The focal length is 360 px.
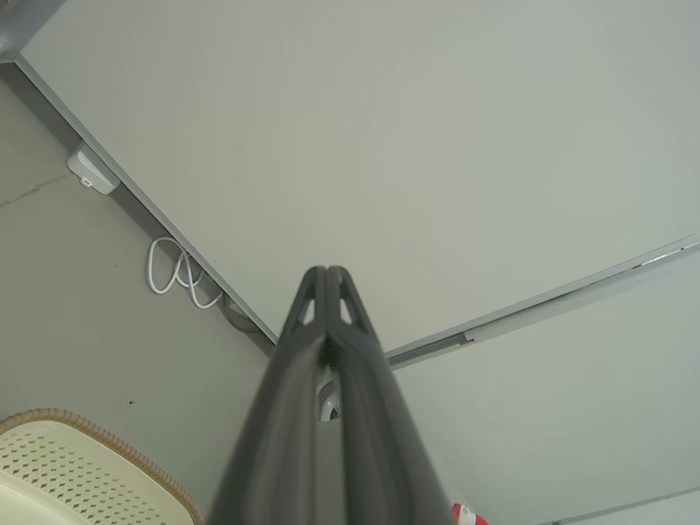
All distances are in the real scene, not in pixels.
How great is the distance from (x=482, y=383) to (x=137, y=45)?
1.093 meters

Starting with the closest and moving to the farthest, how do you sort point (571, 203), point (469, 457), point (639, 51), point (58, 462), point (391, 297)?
1. point (58, 462)
2. point (639, 51)
3. point (571, 203)
4. point (391, 297)
5. point (469, 457)

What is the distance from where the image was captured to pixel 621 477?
4.137ft

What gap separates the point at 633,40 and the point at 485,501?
149.1 cm

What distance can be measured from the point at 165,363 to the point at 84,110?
49.0 cm

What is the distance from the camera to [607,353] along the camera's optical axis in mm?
934

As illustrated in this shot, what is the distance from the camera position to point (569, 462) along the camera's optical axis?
47.73 inches

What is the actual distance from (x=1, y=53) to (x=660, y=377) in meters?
1.626

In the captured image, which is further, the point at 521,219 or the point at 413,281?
the point at 413,281

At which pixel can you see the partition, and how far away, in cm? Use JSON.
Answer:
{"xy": [454, 145], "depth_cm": 65.0}

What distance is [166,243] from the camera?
806mm

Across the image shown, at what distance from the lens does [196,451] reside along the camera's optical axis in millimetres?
655

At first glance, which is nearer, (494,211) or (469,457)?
(494,211)

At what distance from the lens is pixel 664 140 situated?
0.641 metres

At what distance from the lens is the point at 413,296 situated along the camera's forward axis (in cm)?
84.3

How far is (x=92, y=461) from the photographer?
38.9cm

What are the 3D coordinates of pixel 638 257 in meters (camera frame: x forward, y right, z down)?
(0.781, 0.625, -0.011)

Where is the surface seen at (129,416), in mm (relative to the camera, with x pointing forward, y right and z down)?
(569, -358, 251)
